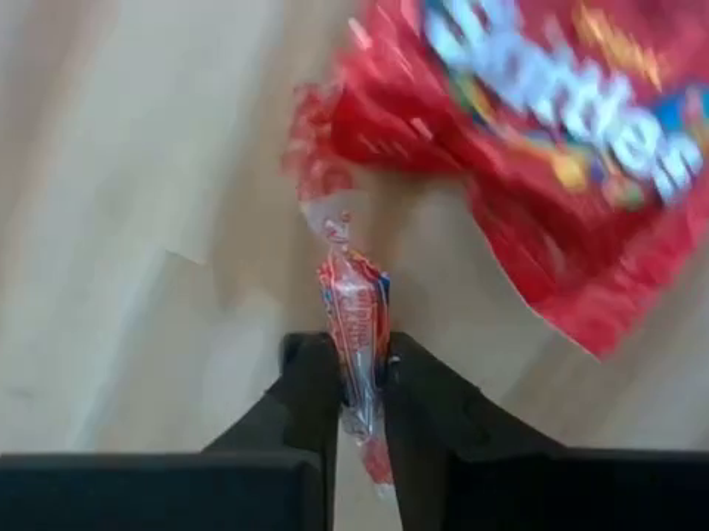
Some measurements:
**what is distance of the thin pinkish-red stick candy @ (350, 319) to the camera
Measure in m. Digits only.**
0.097

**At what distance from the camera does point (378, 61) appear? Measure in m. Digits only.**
0.074

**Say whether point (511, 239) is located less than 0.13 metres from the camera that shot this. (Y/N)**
Y

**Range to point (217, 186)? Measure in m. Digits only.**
0.091

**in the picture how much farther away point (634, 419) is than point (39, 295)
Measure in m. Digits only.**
0.035

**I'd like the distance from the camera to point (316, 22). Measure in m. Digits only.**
0.083

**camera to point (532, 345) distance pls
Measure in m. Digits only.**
0.115

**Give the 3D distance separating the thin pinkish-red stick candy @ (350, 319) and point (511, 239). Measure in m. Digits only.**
0.034

